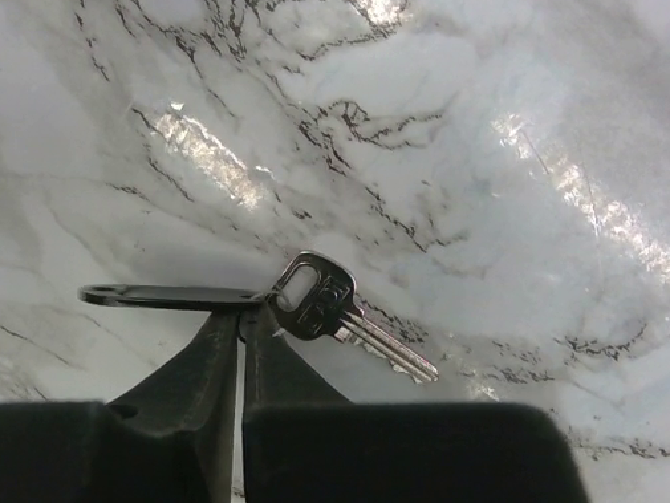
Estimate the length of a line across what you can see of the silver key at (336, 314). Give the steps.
True size ≈ 5.3 cm
Opposite edges: (281, 275), (430, 381)
Size in the image = √((430 - 281)² + (381 - 275)²) = 183 px
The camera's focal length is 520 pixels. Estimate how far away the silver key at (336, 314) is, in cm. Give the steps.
Depth = focal length · true size / size in the image = 520 · 5.3 / 183 = 15.1 cm
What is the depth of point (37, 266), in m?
0.164
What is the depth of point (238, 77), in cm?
13.5
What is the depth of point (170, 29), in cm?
13.5
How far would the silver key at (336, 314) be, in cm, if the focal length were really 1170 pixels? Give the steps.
Depth = focal length · true size / size in the image = 1170 · 5.3 / 183 = 33.9 cm
